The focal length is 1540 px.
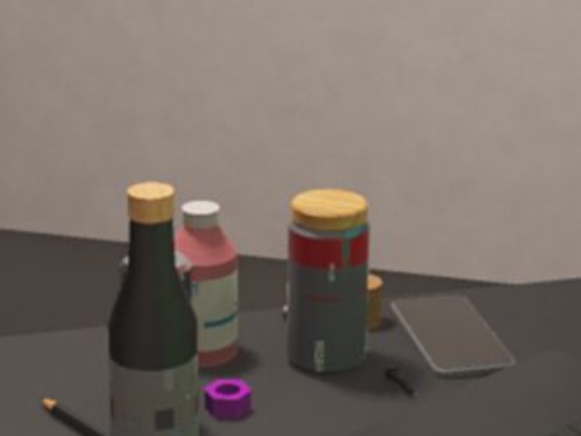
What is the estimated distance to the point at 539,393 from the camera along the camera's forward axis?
1230 mm

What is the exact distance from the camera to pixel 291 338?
50.70 inches

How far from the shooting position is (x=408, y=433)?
1167mm

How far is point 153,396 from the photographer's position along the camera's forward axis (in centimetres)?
103.8

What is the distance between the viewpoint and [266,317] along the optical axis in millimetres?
1393

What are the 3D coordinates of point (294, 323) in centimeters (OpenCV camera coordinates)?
(0.4, 8.7, 127.8)

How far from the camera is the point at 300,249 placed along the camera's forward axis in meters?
1.25

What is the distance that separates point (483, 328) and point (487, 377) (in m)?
0.10

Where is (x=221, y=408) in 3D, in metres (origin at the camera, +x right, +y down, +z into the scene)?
(-0.053, 0.148, 1.211)

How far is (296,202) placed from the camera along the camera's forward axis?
49.57 inches

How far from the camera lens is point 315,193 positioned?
1279mm
